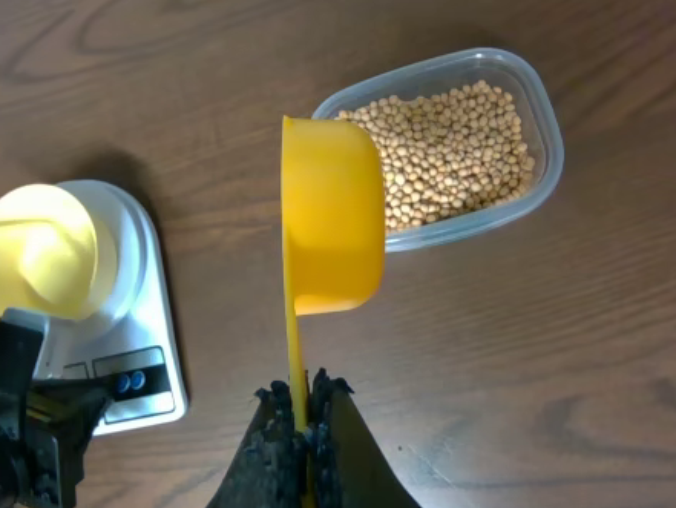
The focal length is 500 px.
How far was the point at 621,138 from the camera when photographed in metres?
0.388

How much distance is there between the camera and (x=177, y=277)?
42.6 centimetres

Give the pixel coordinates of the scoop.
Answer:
[333,214]

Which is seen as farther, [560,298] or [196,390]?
[196,390]

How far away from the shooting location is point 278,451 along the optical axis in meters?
0.068

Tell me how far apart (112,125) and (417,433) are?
1.266ft

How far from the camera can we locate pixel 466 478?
1.216 ft

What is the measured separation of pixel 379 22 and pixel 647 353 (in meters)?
0.329

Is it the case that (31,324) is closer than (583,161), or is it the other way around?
(31,324)

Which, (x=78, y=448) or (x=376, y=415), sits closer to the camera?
(x=78, y=448)

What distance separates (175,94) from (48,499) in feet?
1.127

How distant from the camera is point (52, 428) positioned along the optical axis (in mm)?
294

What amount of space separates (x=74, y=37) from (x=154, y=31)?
9.1 centimetres

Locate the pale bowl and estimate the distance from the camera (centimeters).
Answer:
(34, 252), 39.9 centimeters

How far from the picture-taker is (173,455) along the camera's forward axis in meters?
0.405

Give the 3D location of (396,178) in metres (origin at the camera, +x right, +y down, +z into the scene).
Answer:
(0.039, -0.052, 0.346)

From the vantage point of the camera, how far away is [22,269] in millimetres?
395

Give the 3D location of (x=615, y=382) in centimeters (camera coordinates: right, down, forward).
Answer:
(19.2, 9.0, 36.5)

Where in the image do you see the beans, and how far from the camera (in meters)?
(451, 129), 0.364 meters

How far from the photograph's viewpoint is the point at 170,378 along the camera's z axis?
396 mm

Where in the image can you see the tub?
(540, 106)
